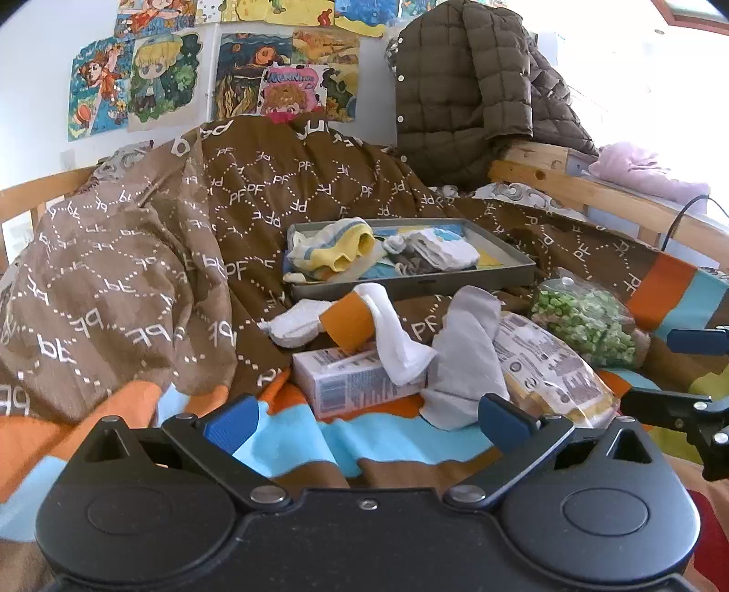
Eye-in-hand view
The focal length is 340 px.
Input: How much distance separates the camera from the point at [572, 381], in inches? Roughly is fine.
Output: 10 in from the camera.
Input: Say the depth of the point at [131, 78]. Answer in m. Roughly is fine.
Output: It's roughly 0.73 m from the lens.
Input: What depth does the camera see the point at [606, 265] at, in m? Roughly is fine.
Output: Estimated at 0.45 m.
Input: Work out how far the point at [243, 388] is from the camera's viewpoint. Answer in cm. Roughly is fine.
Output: Maybe 25 cm.
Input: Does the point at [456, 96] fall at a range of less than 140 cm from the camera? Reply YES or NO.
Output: YES
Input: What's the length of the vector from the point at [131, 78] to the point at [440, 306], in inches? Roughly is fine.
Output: Around 49 in, point to point.
